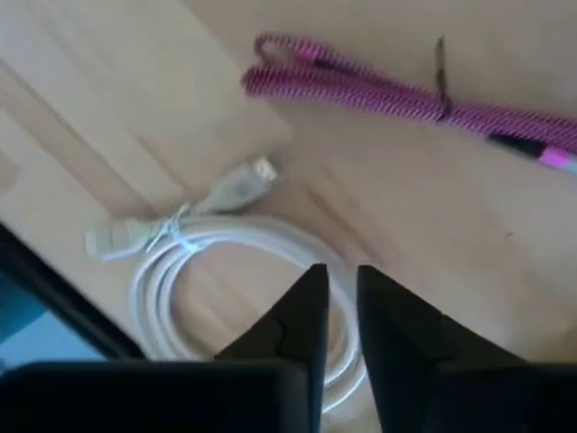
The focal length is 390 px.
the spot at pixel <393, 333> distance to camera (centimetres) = 7.4
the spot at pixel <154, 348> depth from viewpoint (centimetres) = 26.7
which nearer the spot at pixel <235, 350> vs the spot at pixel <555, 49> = spot at pixel <235, 350>
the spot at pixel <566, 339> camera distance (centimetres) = 20.0
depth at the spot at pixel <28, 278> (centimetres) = 26.2
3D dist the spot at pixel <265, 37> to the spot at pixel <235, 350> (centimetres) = 14.9
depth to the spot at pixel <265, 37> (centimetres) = 17.2
